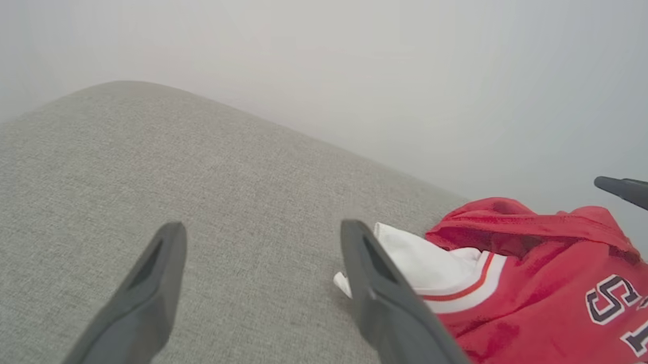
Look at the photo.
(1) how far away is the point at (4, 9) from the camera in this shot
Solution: ~61.8 centimetres
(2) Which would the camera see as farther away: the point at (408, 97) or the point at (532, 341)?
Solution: the point at (408, 97)
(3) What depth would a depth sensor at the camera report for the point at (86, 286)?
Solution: ~21.7 centimetres
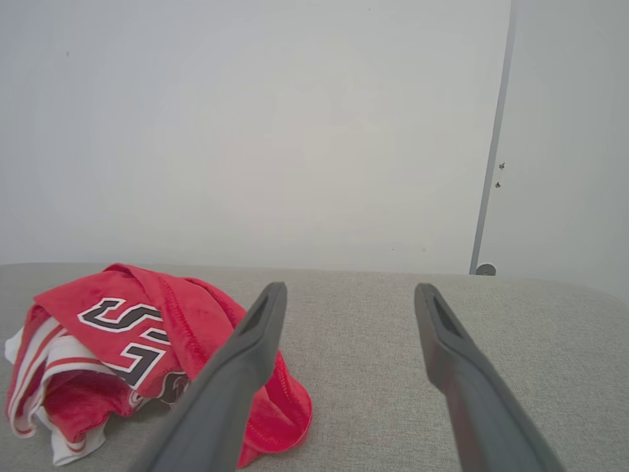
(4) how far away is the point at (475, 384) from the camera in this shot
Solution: ~6.8 centimetres
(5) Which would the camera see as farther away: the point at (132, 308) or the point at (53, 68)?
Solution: the point at (53, 68)
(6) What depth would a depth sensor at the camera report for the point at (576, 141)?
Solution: ~53.7 centimetres
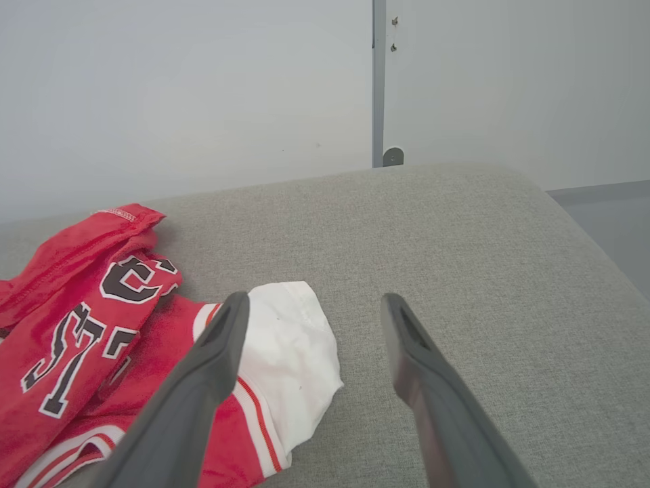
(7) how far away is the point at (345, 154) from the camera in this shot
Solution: ~63.4 centimetres
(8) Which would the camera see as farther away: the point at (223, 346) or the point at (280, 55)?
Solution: the point at (280, 55)
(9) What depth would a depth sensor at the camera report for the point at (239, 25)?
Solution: ~47.2 centimetres
